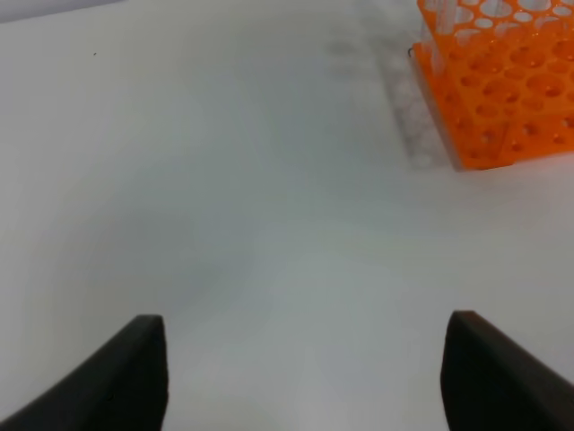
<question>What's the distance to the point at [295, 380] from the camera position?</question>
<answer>Roughly 36.4 centimetres</answer>
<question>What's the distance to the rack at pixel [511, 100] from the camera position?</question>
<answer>Roughly 42.4 centimetres</answer>
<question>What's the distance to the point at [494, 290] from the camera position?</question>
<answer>Roughly 39.2 centimetres</answer>
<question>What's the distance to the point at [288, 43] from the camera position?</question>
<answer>Roughly 61.4 centimetres</answer>
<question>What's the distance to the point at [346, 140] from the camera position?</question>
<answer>Roughly 50.7 centimetres</answer>
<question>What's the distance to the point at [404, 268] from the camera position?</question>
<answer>Roughly 41.1 centimetres</answer>
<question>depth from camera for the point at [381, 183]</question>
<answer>Roughly 46.9 centimetres</answer>
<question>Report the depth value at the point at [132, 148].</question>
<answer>Roughly 52.4 centimetres</answer>
